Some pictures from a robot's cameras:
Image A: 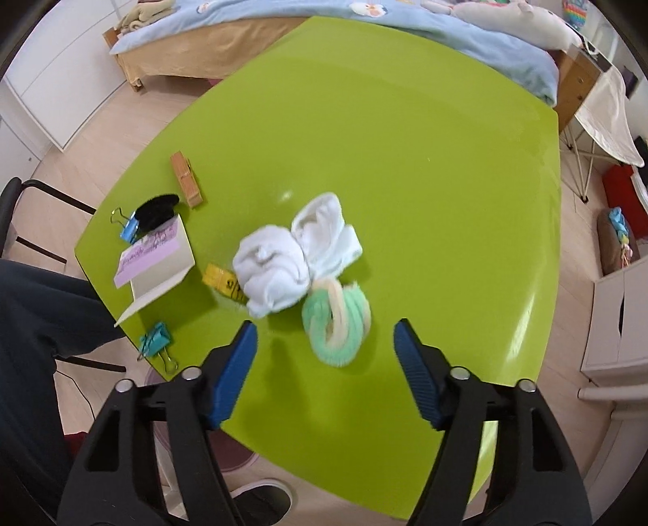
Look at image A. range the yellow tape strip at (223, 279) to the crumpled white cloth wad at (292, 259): 0.047 m
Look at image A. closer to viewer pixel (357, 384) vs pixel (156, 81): Pixel (357, 384)
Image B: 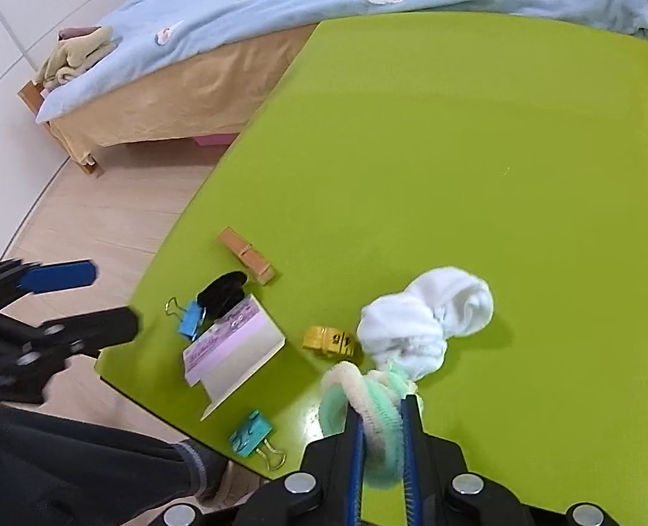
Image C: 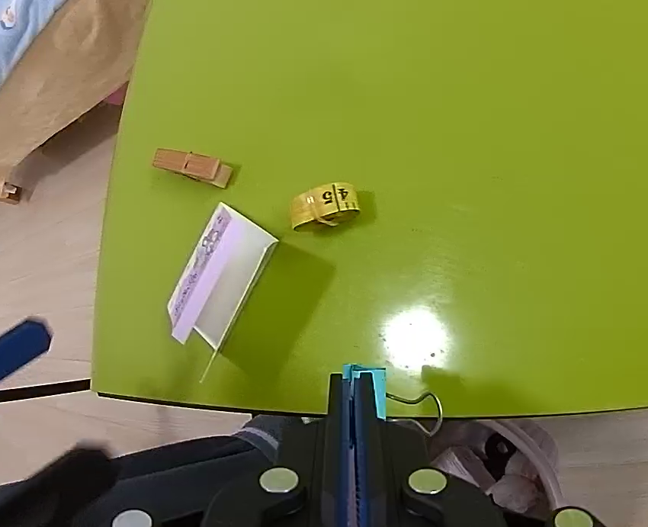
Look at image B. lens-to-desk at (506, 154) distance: 0.269 m
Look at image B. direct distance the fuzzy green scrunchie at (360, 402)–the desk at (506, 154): 0.241 m
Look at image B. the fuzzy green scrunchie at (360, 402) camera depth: 0.106 m
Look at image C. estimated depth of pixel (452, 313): 0.164 m
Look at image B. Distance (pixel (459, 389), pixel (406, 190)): 0.150 m
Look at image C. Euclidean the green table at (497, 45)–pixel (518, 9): 0.023 m
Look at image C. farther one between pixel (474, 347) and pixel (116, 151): Pixel (116, 151)
